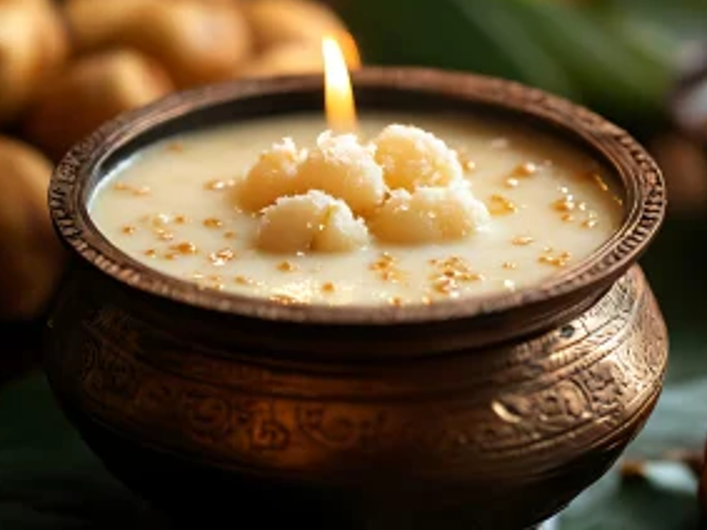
Q1. Tell me how far into the scene the round dough ball at <161, 28> sits, measured from the camera. I need it in centimeters. Digits only.
A1. 63.8

